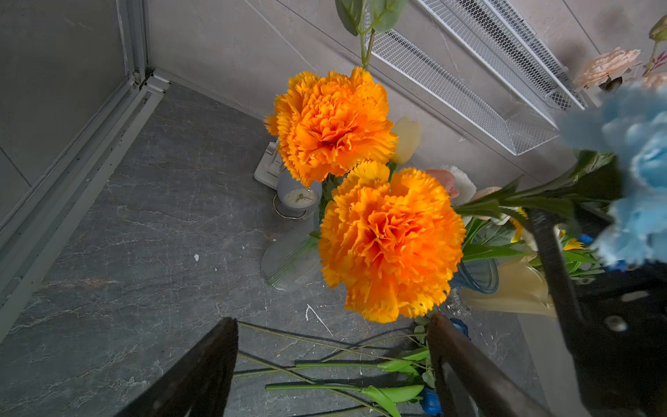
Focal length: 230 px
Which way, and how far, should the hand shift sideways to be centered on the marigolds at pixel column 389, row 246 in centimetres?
2.6 right
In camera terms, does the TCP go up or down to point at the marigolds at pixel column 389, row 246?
up
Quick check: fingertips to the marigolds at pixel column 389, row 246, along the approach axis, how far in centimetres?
2.4
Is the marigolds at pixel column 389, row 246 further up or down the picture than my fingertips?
up
